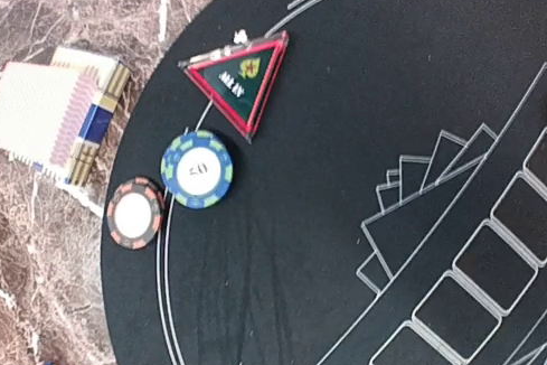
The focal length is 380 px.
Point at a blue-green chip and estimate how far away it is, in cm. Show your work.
Pixel: (197, 168)
Endpoints: (165, 185), (229, 154)
Size in pixels = √((229 - 165)² + (185 - 154)²) = 71 px
True size ≈ 4.2 cm
Distance from the camera = focal length · true size / size in pixels = 380 · 4.2 / 71 = 22.5 cm
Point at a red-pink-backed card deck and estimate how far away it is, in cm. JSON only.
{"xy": [49, 118], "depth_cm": 20.9}
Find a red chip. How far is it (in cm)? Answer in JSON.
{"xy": [135, 214], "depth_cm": 22.4}
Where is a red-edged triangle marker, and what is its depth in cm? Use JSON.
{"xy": [239, 73], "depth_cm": 21.4}
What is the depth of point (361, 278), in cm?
20.2
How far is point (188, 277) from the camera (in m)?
0.224
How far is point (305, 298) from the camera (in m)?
0.209
